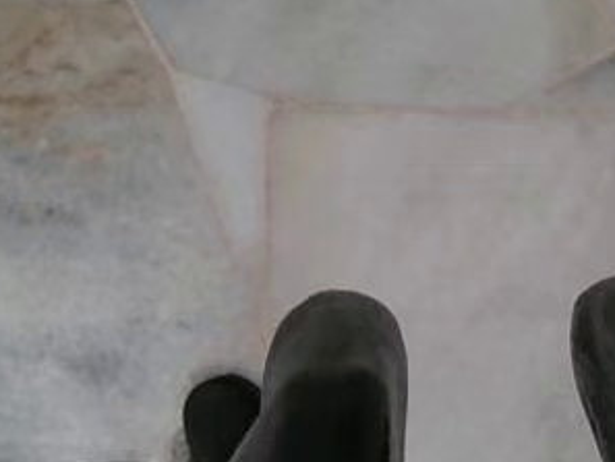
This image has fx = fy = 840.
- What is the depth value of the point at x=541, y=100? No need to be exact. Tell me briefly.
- 25 inches or so.
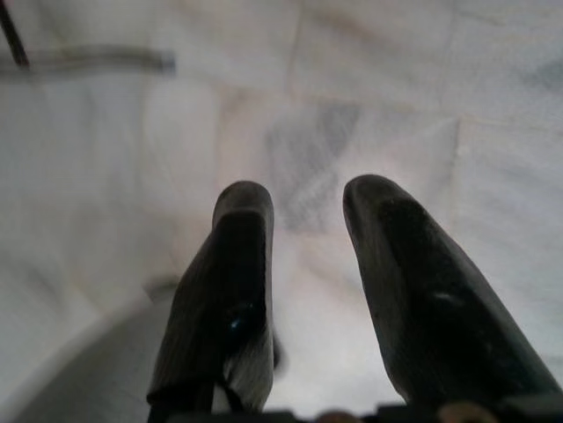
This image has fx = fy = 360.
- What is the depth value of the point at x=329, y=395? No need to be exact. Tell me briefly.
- 24 inches or so.
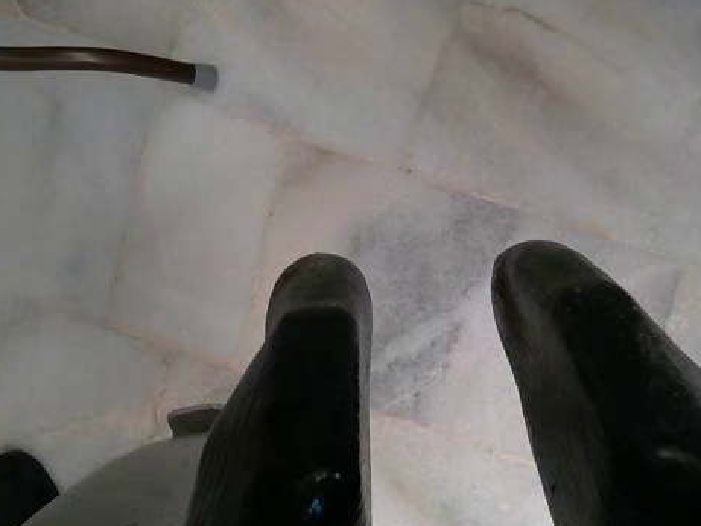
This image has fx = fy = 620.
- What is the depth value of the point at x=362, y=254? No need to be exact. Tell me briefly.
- 26 inches or so.
